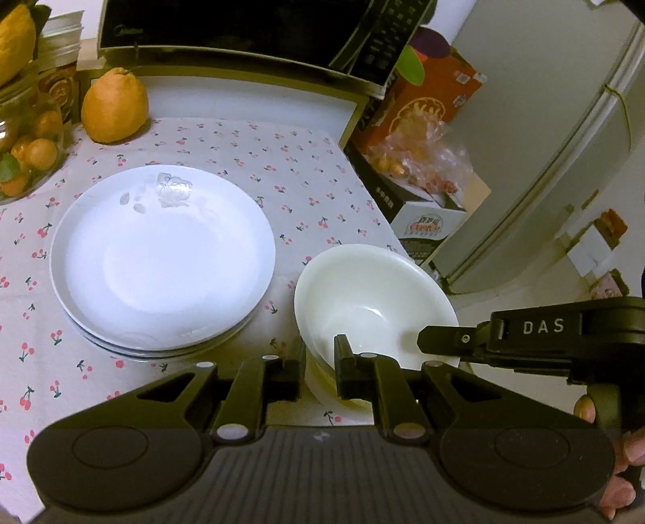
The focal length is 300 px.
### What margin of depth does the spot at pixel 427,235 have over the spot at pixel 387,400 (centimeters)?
68.2 centimeters

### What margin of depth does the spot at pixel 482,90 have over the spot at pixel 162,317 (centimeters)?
41.8 centimeters

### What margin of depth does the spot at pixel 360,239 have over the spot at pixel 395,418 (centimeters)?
28.3 centimeters

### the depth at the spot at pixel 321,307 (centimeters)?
20.1 centimeters

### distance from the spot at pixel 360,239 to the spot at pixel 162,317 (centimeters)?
23.5 centimeters

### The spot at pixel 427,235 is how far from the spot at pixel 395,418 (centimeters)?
75.1 centimeters

